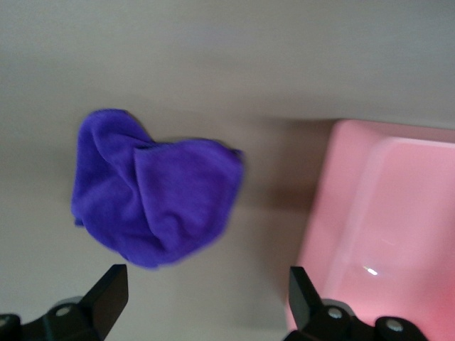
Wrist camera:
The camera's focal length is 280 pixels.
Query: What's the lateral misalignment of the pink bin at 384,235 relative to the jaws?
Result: Right: 0.217 metres
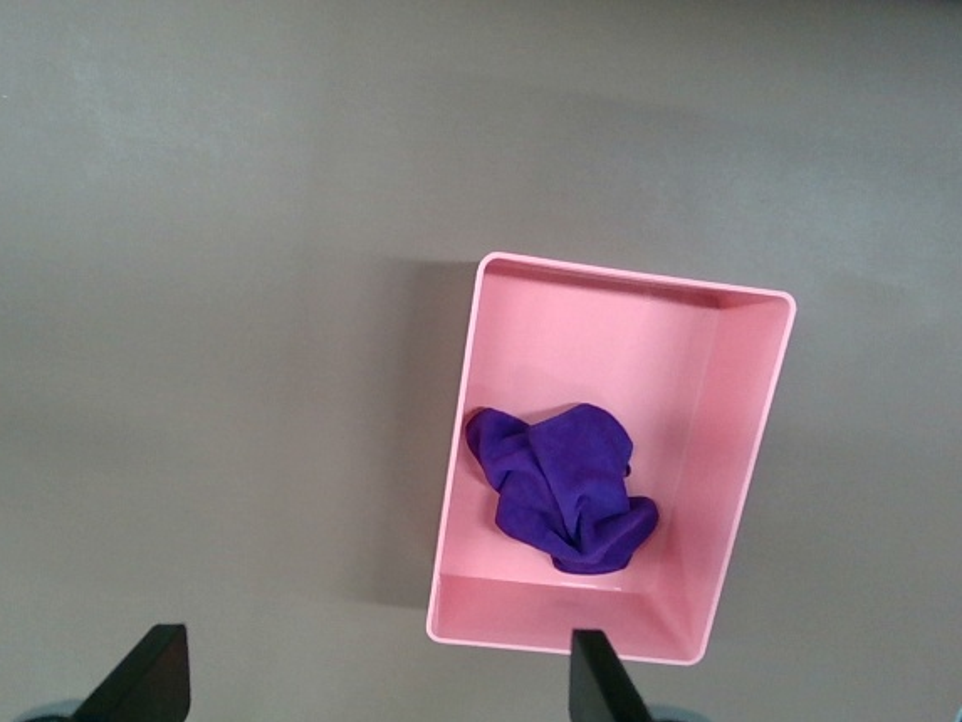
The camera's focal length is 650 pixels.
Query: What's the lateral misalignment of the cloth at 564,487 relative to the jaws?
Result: Right: 0.133 metres
